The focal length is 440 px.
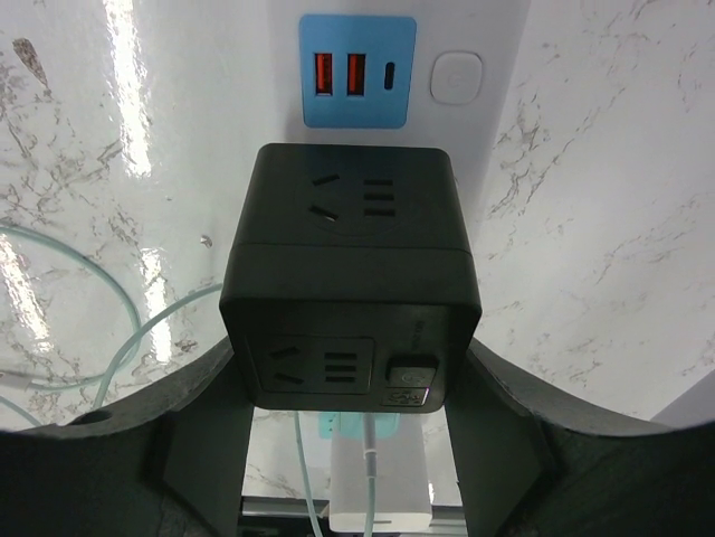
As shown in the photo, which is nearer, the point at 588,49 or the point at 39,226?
the point at 588,49

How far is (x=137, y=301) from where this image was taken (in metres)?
0.237

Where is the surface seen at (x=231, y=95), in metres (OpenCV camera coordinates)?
(-0.047, -0.066, 0.165)

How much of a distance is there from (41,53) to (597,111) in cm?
21.0

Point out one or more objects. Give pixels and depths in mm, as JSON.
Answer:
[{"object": "white charger", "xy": [380, 487], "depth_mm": 216}, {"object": "white power strip", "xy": [263, 91], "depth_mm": 165}, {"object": "plug", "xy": [349, 281], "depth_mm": 97}]

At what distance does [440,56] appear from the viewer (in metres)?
0.159

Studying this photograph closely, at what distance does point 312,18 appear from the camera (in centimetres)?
14.5

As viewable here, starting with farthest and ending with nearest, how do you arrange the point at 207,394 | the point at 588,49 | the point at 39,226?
the point at 39,226 → the point at 588,49 → the point at 207,394

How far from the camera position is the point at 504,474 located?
0.082 meters

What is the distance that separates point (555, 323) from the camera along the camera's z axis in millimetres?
263

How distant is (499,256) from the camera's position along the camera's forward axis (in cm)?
22.5

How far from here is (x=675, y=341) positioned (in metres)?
0.279

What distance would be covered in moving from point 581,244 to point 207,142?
0.607 ft

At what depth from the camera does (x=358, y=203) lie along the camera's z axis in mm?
115

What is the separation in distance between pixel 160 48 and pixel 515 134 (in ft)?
0.459

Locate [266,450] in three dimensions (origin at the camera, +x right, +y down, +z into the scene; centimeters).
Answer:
(-7.3, 14.8, 35.7)

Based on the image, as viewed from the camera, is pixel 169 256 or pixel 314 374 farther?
pixel 169 256

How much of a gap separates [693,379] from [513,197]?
0.754ft
